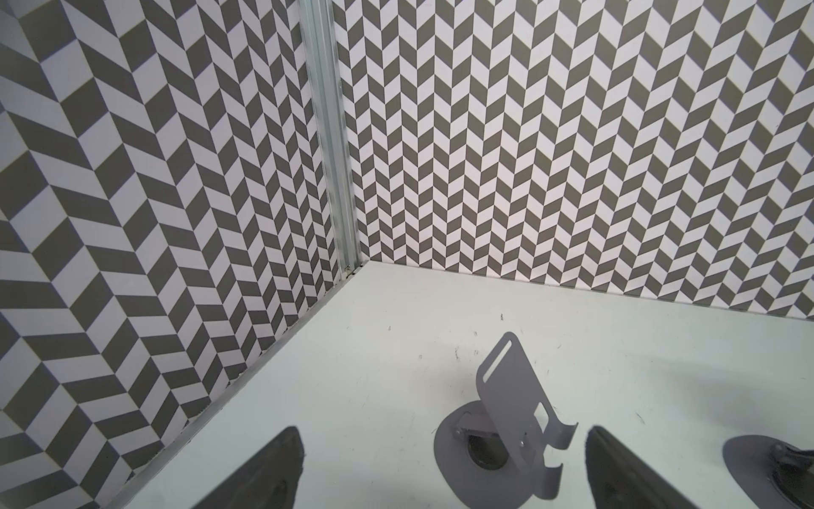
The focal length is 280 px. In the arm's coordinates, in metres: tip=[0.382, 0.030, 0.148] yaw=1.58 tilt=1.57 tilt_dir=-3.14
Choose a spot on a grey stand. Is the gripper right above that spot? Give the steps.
Grey stand: at (507, 397)
Where the gripper would land: below the image
Offset right in the image ≈ 0.048 m
Offset up in the image ≈ 0.073 m
Image right, in the arm's axes = (cos(yaw), sin(yaw)) = (cos(1.58), sin(1.58)) = (-0.009, 1.000)
Image up, in the arm's axes = (-sin(yaw), cos(yaw)) = (-1.000, -0.009)
Move = offset right × image right + offset up × image up = 0.048 × (-0.009, 1.000) + 0.073 × (-1.000, -0.009) = (-0.073, 0.047) m
New position = tip + move = (0.382, 0.030) + (-0.073, 0.047) = (0.309, 0.077) m
Distance to move = √((-0.073)² + 0.047²) = 0.087 m
Lined up (within 0.02 m)? 0.087 ≥ 0.02, so no
